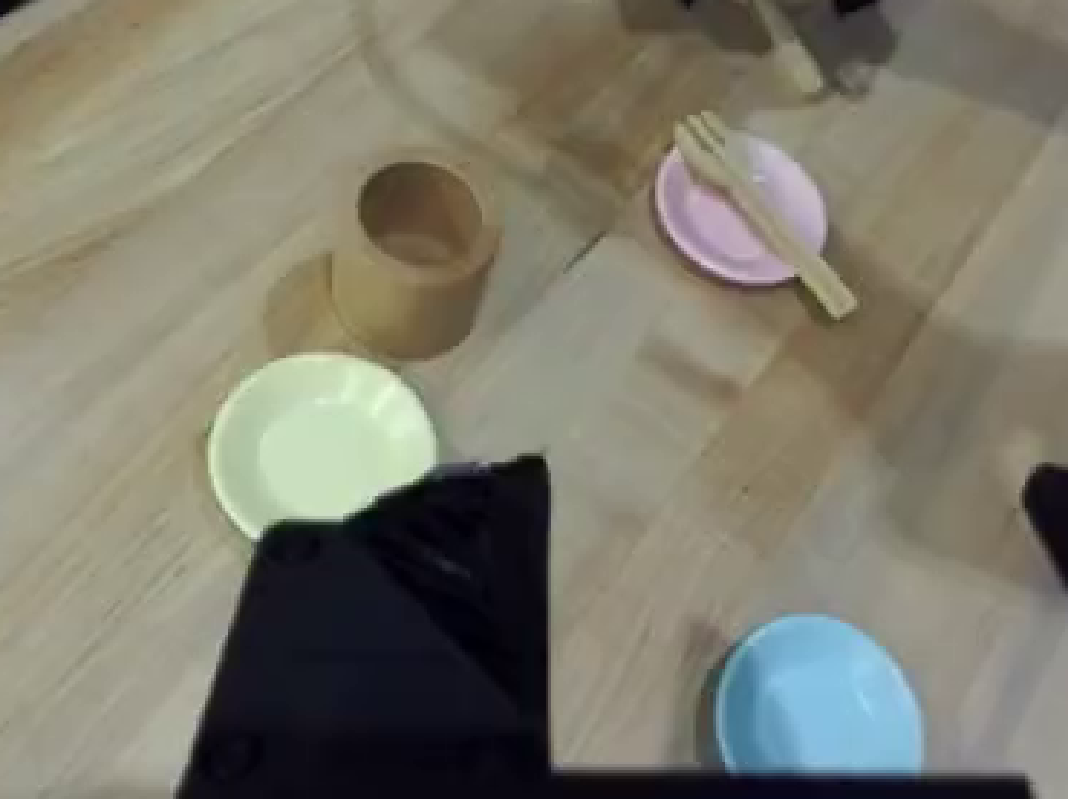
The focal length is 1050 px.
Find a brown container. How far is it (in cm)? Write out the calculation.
Location: (399, 226)
Endpoints: (382, 352), (446, 160)
Apparent span = sqrt((446 - 382)^2 + (352 - 160)^2) = 202 px
True span: about 7.5 cm
Distance from the camera = focal length * true span / apparent span = 1050 * 7.5 / 202 = 39.0 cm
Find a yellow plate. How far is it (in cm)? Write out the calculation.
Location: (321, 434)
Endpoints: (215, 486), (409, 389)
Apparent span = sqrt((409 - 215)^2 + (486 - 389)^2) = 217 px
True span: about 7.7 cm
Distance from the camera = focal length * true span / apparent span = 1050 * 7.7 / 217 = 37.3 cm
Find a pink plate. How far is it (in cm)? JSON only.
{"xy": [708, 229], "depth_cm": 46.1}
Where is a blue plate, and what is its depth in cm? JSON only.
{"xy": [815, 702], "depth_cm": 38.4}
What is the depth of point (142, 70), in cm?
43.6
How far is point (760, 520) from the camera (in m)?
0.415
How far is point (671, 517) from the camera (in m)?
0.407
